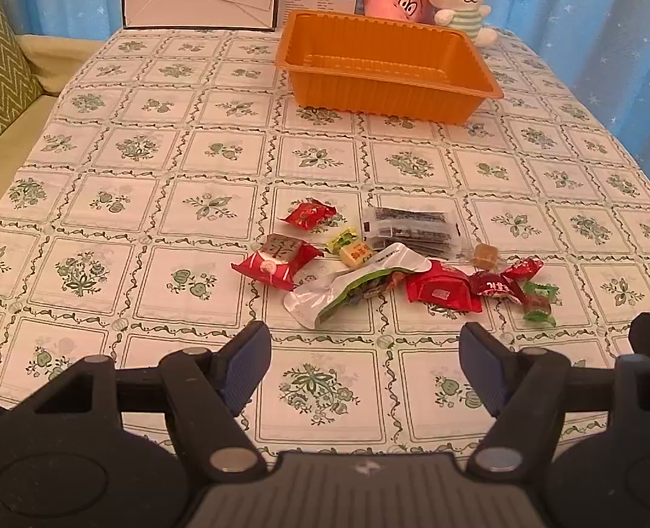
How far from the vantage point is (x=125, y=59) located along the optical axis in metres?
0.59

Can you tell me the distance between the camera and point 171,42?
0.64m

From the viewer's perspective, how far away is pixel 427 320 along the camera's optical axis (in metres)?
0.36

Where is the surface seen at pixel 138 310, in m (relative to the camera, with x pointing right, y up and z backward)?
(-0.148, -0.038, -0.338)

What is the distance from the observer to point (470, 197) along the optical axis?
463mm

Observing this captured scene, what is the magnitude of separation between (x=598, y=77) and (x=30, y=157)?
118.4 centimetres

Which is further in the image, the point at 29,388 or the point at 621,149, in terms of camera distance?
the point at 621,149

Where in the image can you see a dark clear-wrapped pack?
[412,231]

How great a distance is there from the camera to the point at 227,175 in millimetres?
449

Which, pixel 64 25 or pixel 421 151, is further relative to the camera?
pixel 64 25

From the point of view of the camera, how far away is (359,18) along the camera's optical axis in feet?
1.98

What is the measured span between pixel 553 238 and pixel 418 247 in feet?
0.52

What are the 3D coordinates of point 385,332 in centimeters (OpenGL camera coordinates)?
(4.6, -5.3, -34.8)

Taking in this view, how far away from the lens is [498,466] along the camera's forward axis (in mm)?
59

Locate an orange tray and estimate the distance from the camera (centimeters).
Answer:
(388, 65), 64.2 centimeters

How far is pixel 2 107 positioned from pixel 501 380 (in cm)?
136.8

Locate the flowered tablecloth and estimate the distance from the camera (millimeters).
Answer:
[148, 177], 436 millimeters

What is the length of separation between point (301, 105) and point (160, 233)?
253mm

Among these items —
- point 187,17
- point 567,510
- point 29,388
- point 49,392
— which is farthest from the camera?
point 187,17

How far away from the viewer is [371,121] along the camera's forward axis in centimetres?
53.9
